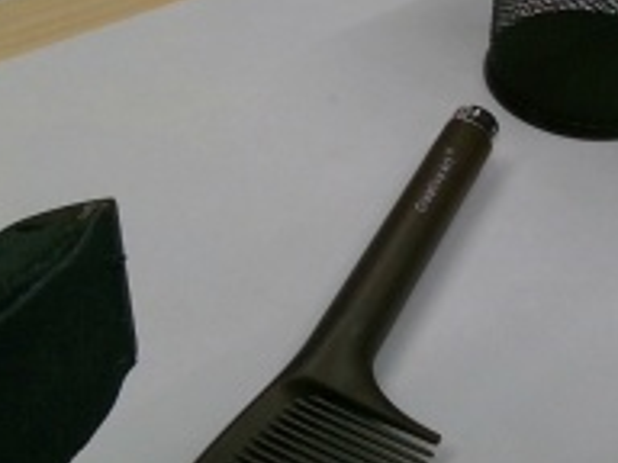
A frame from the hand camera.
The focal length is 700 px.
30 centimeters — is point [429, 361] closer than that to the camera?
[A] Yes
[B] No
[A]
Tell me which of point [304, 438] and point [33, 56] is more distant from the lens.
[A] point [304, 438]
[B] point [33, 56]
[B]
Could you check if point [580, 381] is closer to the camera than 10 centimeters?
[A] No
[B] Yes
[A]
